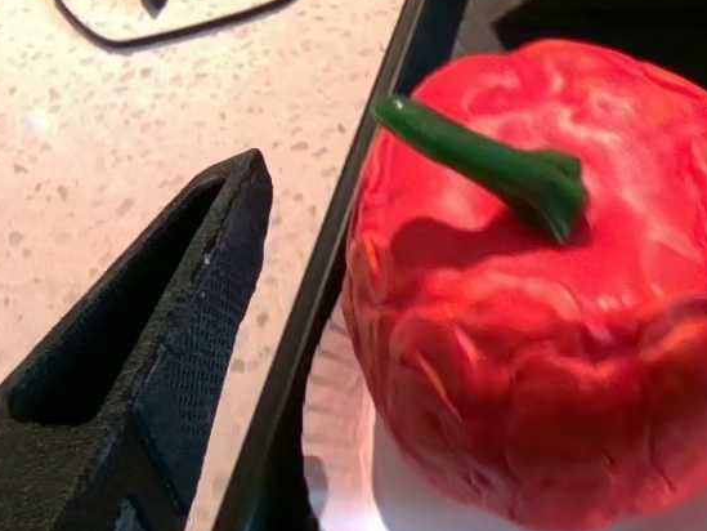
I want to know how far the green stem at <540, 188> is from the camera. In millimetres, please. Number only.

107

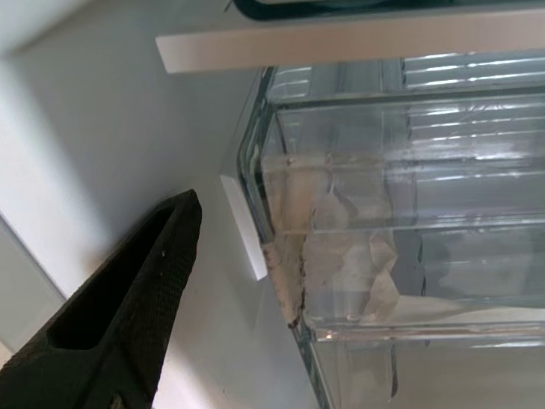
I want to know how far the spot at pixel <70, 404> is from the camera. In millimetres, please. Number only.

68

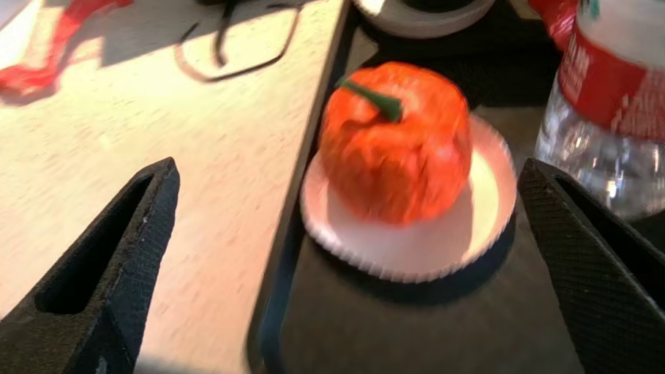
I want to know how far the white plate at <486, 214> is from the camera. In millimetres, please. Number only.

232

